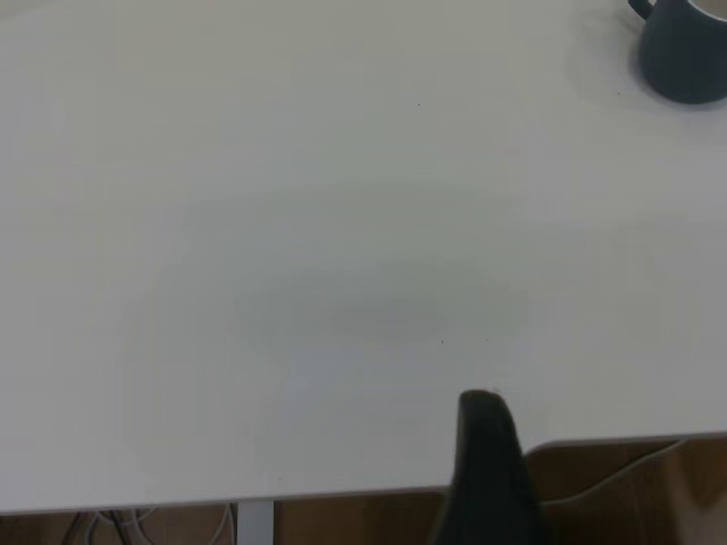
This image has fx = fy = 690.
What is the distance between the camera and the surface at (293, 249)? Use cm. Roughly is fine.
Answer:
Looks like 53 cm.
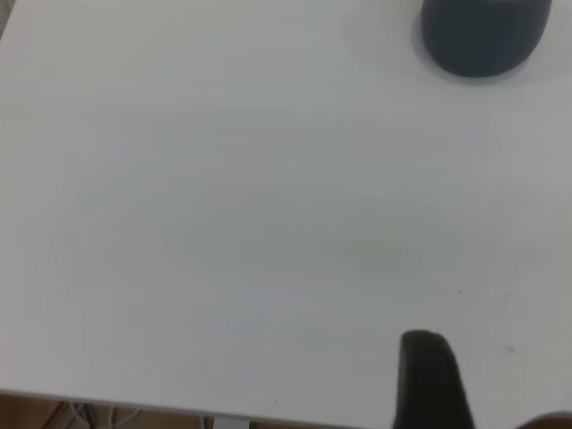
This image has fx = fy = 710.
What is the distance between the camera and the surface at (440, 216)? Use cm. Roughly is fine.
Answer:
Looks like 51 cm.
